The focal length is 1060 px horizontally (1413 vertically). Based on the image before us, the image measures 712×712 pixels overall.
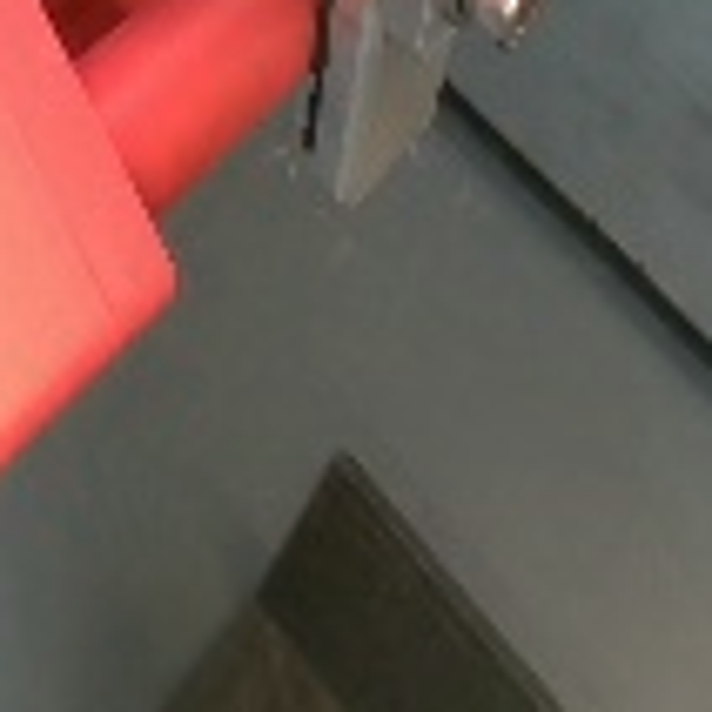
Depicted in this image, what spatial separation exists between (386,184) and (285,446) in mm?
83

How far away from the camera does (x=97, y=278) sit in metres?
0.099

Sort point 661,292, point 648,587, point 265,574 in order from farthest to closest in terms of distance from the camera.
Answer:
point 661,292 > point 648,587 > point 265,574

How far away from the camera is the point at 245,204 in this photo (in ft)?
1.144

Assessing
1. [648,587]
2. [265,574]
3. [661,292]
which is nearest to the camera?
[265,574]

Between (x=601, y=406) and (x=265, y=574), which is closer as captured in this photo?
(x=265, y=574)

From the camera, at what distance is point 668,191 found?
352 millimetres

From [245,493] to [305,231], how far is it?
0.241 ft

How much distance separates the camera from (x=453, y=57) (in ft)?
1.215

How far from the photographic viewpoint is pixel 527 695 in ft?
0.883

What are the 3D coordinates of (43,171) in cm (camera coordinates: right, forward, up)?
(-3.0, 9.8, 1.3)

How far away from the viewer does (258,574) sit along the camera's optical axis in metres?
0.304

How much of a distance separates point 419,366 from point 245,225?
66 millimetres

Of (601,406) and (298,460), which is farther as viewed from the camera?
(601,406)

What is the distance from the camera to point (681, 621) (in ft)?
1.067

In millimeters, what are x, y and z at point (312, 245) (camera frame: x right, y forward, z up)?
(-15, 348, 28)

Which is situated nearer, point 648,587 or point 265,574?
point 265,574

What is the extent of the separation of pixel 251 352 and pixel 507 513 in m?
0.084

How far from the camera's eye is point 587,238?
0.369 m

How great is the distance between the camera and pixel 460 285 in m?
0.353

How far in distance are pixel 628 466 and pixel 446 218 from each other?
8.2cm

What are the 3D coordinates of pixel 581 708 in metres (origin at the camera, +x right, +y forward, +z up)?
(0.060, 0.310, -0.072)
